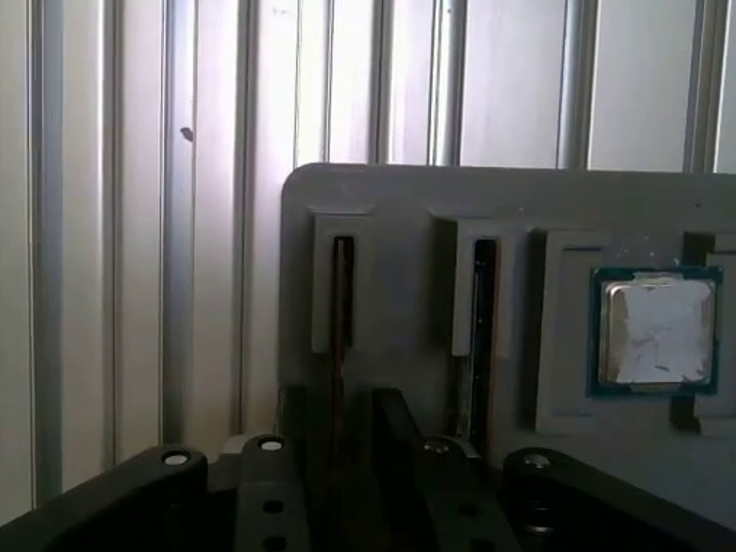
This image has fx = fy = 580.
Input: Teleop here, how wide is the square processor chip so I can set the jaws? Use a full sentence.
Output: Edge to edge, the square processor chip spans 3.4 cm.
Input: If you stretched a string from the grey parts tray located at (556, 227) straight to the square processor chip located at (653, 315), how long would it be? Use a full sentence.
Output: The segment joining the grey parts tray located at (556, 227) and the square processor chip located at (653, 315) has a length of 3.5 cm.
